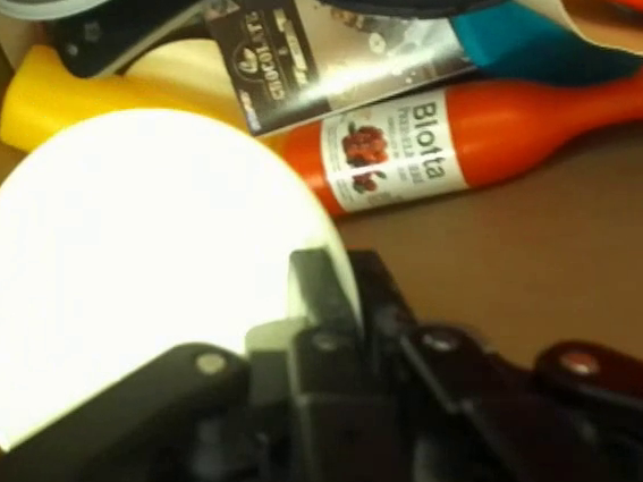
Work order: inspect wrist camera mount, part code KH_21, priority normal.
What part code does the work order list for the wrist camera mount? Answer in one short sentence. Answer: The part code listed for the wrist camera mount is KH_21.
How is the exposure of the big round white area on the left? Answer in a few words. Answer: Overexposed, with no visible detail.
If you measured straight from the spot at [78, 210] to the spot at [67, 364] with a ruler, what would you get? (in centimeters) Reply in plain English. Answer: Measured point to point, the spot at [78, 210] and the spot at [67, 364] are 3.7 centimetres apart.
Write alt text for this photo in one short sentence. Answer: A robot gripper reaches over a brown surface with a bright white round object, an orange-red bottle and other assorted items.
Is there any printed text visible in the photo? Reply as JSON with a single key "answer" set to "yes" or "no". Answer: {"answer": "yes"}
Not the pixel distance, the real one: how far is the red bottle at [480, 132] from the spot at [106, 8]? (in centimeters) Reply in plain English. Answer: Measured in 3D, the distance from the red bottle at [480, 132] to the spot at [106, 8] is 11.2 centimetres.
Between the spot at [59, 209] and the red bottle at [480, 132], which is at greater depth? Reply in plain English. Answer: When the spot at [59, 209] and the red bottle at [480, 132] are compared by camera distance, the farther is the red bottle at [480, 132].
